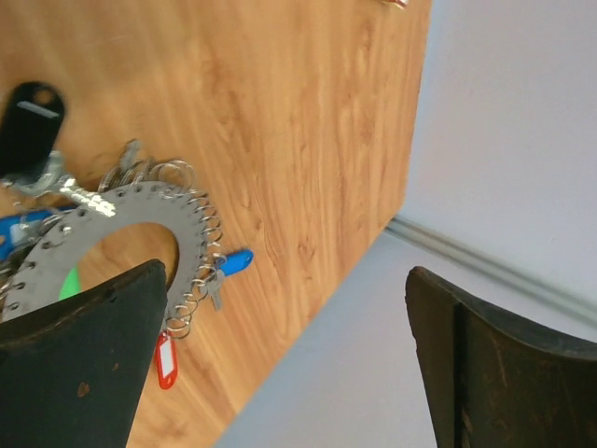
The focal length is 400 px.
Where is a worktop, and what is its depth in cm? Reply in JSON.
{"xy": [283, 93], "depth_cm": 31.8}
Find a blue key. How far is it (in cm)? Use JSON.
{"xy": [230, 262], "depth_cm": 34.7}
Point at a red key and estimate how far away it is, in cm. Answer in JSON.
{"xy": [163, 358], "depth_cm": 31.9}
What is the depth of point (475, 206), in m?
0.636
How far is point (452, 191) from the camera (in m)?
0.647
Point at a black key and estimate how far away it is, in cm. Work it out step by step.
Location: (25, 126)
Edges: (8, 178), (45, 83)
Apparent size = sqrt((45 - 8)^2 + (178 - 83)^2) = 102 px
Real size ≈ 4.5 cm
Distance from the camera = focal length * real size / apparent size = 400 * 4.5 / 102 = 17.6 cm
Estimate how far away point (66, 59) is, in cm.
18.0
